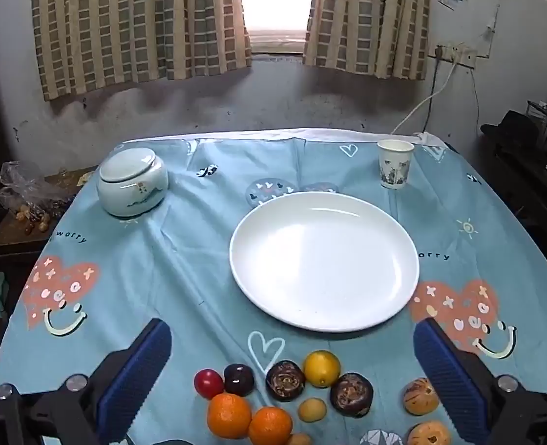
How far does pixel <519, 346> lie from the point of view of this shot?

Around 276 mm

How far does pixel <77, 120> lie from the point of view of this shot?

Around 1065 mm

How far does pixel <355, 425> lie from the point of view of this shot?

Around 243 mm

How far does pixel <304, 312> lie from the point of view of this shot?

Around 342 mm

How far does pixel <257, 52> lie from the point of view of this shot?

Around 979 mm

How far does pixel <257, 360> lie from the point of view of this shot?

Around 302 mm

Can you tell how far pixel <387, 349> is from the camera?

Around 305 mm

